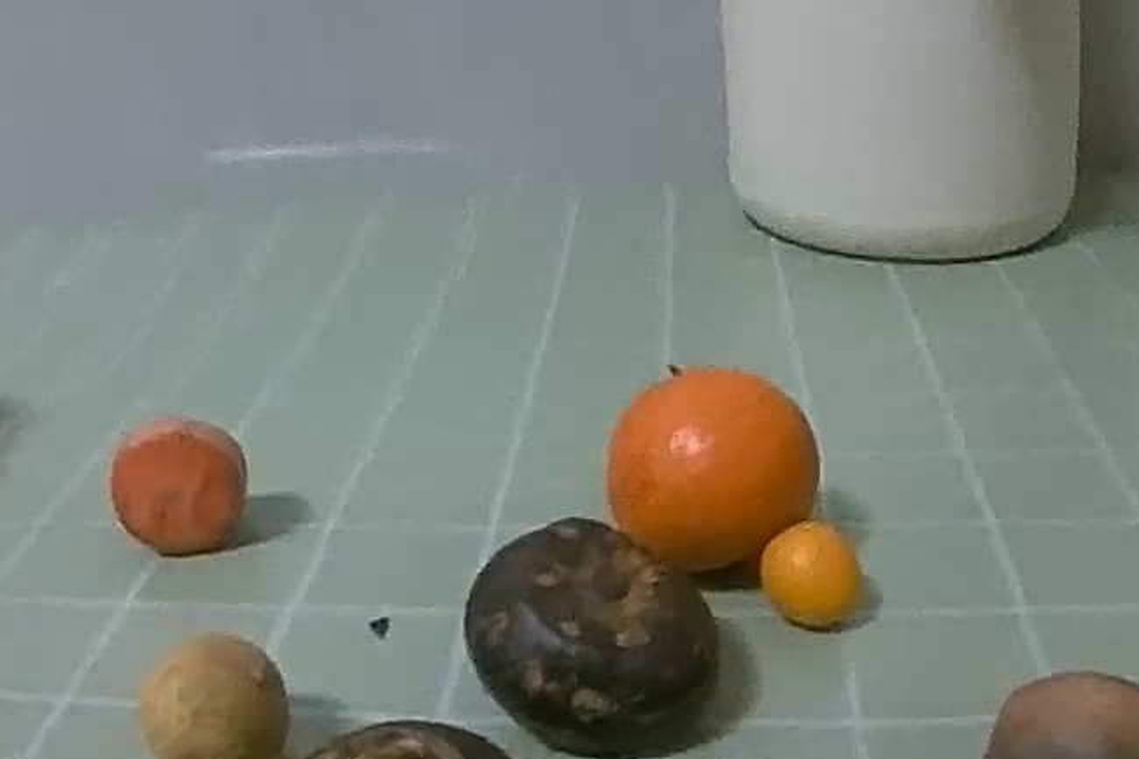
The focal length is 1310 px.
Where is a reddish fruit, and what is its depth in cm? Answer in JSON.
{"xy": [177, 482], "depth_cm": 28.3}
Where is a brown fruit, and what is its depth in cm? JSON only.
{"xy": [1083, 752], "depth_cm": 16.1}
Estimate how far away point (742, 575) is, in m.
0.259
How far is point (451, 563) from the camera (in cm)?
27.8
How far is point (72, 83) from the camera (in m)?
0.591
